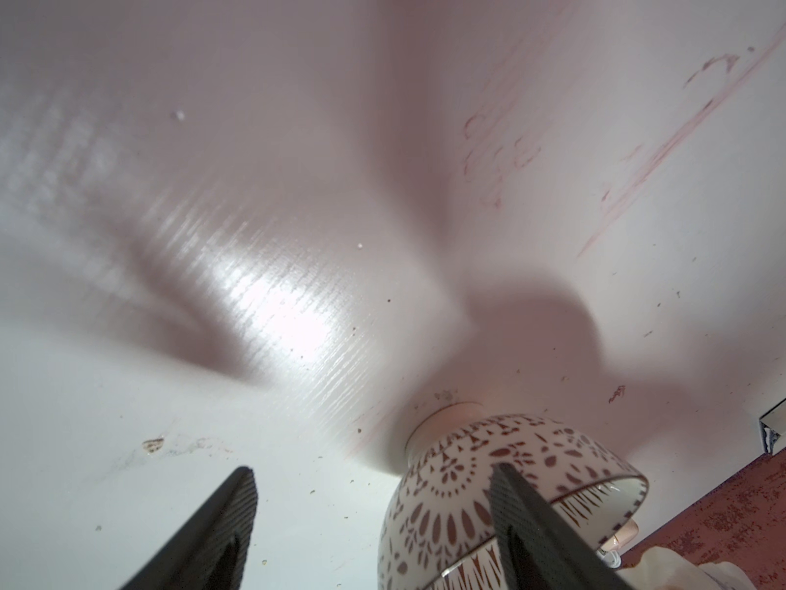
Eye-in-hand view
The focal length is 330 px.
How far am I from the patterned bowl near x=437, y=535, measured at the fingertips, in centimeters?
3

